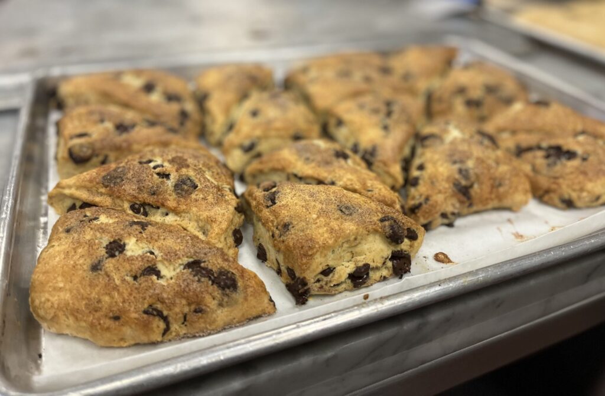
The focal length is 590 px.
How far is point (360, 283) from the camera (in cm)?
30.8
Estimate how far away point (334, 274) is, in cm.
30.4
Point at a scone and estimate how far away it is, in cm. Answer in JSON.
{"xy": [139, 282], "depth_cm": 28.1}
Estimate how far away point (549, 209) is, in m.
0.382
